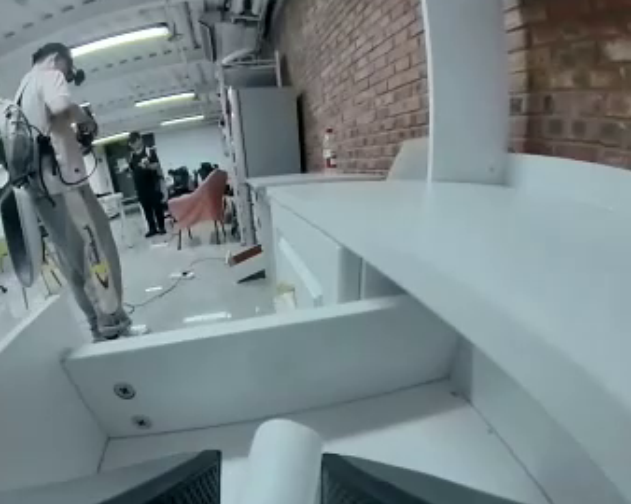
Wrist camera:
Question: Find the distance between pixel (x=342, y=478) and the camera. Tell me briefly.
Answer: The range from the camera to pixel (x=342, y=478) is 0.2ft.

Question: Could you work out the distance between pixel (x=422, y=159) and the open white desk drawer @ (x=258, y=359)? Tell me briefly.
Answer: Measured in 3D, the distance from pixel (x=422, y=159) to the open white desk drawer @ (x=258, y=359) is 3.5ft.

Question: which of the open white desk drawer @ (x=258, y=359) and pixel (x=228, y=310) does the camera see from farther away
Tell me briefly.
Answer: Of the open white desk drawer @ (x=258, y=359) and pixel (x=228, y=310), the camera is farther from pixel (x=228, y=310).

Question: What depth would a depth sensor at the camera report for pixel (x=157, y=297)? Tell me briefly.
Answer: Pixel (x=157, y=297) sits 6.4ft from the camera.

